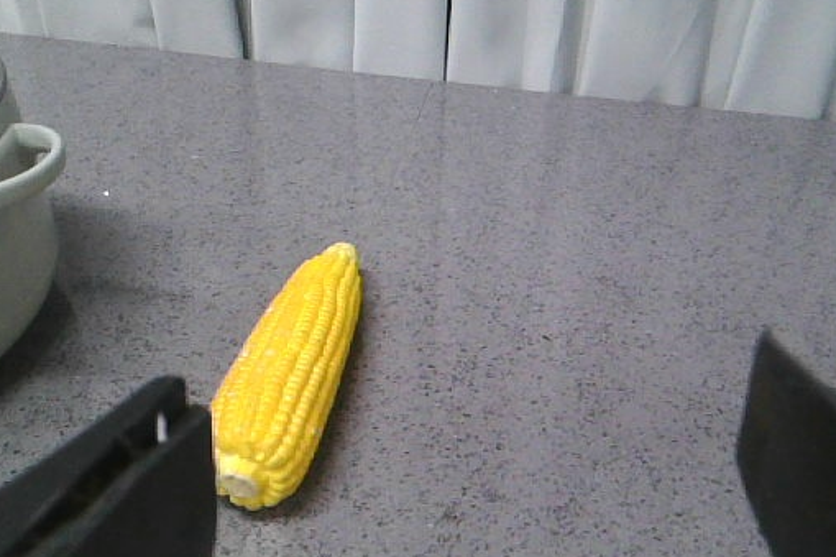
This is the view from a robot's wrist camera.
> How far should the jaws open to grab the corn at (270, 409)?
About 4.8 centimetres.
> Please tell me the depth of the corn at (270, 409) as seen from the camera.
About 35.0 centimetres.
